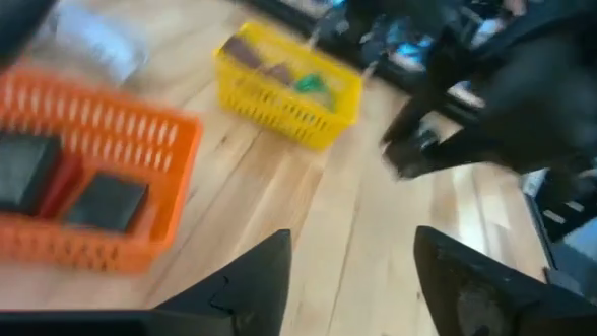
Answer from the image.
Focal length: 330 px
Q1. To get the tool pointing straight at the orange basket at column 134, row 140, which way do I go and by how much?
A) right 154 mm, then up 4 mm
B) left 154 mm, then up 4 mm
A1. B

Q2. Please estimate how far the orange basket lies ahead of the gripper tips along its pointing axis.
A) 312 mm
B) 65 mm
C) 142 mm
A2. C

